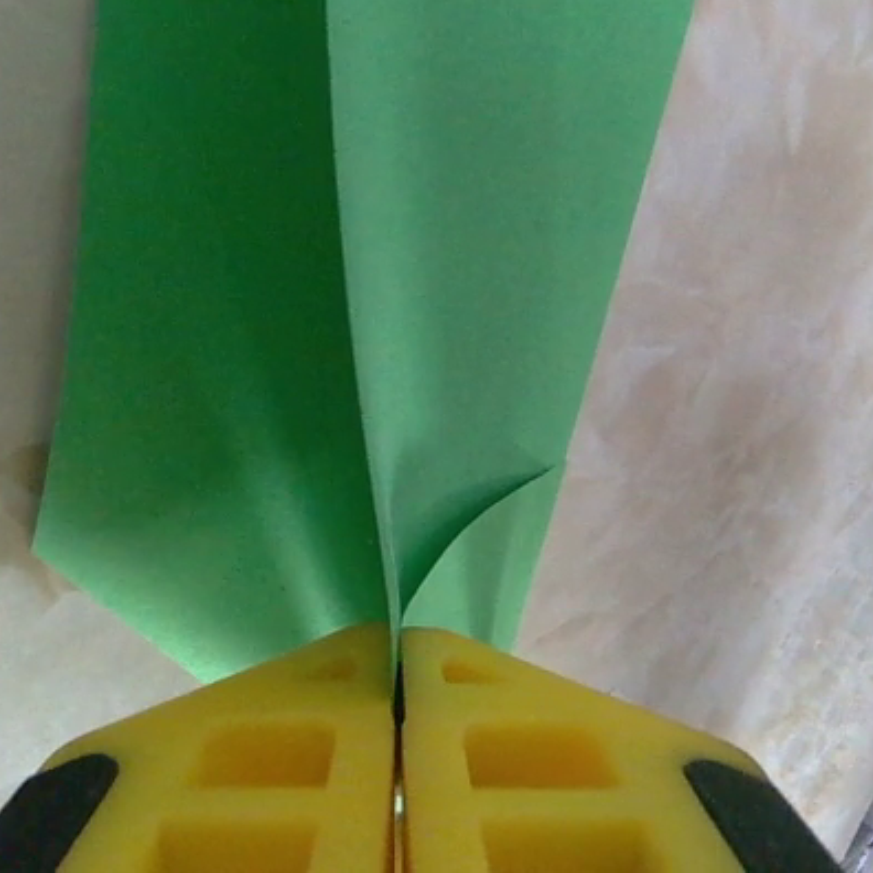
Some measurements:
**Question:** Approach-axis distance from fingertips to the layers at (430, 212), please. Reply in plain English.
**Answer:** The along-axis distance from the fingertips to the layers at (430, 212) works out to 40 millimetres.

